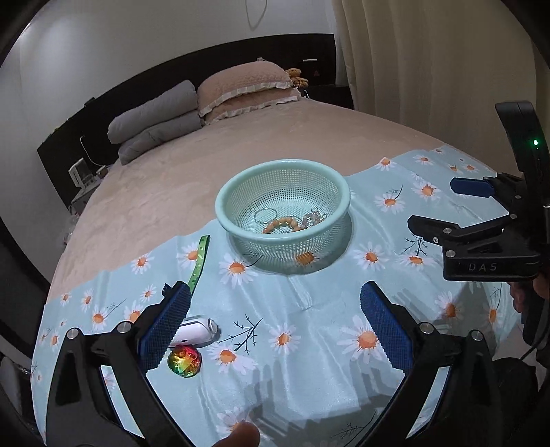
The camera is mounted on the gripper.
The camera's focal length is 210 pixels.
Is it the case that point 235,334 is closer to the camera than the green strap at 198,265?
yes
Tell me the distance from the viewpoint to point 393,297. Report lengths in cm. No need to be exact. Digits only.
23
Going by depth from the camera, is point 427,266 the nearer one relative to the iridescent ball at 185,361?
no
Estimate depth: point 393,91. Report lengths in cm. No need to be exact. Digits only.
109
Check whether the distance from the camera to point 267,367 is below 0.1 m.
no
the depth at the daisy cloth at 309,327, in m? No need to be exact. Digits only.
0.23
